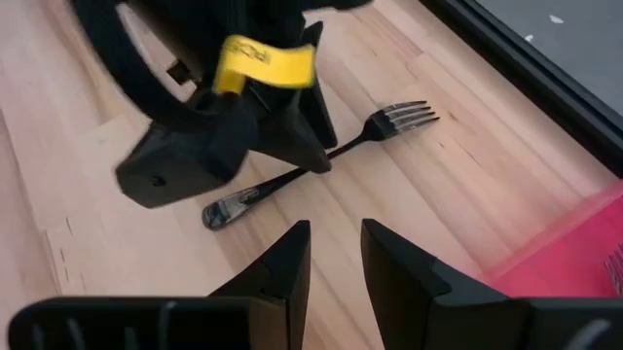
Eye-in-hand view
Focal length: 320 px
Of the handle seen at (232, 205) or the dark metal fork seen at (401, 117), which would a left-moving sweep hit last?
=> The handle.
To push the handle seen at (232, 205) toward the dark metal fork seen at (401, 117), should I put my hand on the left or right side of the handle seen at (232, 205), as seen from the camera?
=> Left.
